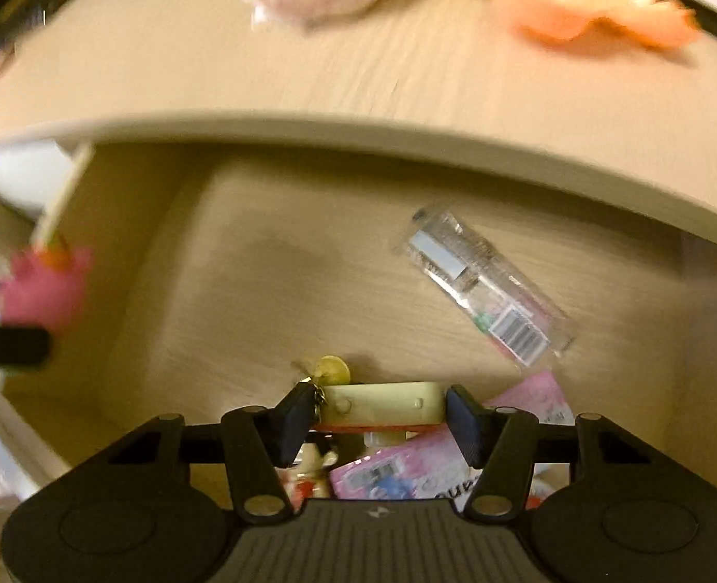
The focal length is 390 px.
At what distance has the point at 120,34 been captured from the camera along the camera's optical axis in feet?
0.46

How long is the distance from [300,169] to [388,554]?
0.24 metres

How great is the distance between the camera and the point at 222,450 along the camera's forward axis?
0.267ft

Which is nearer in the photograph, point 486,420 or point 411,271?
point 486,420

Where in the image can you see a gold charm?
[333, 369]

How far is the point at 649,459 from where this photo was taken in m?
0.06

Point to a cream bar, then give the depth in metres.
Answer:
(382, 402), 0.140 metres

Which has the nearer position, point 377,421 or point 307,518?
point 307,518

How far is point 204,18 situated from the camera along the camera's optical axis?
5.74 inches

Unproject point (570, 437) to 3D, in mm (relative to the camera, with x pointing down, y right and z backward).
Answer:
(35, 51, -78)

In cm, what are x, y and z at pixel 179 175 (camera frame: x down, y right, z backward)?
(-8.1, -12.5, -24.0)

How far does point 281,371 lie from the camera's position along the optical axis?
20.3 cm

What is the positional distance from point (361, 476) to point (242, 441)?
0.11 meters

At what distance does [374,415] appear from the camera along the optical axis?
0.14 metres

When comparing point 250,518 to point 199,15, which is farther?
point 199,15

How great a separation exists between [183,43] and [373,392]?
176mm

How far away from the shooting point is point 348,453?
18.6cm

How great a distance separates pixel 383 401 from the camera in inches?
5.54

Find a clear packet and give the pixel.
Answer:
[483,287]
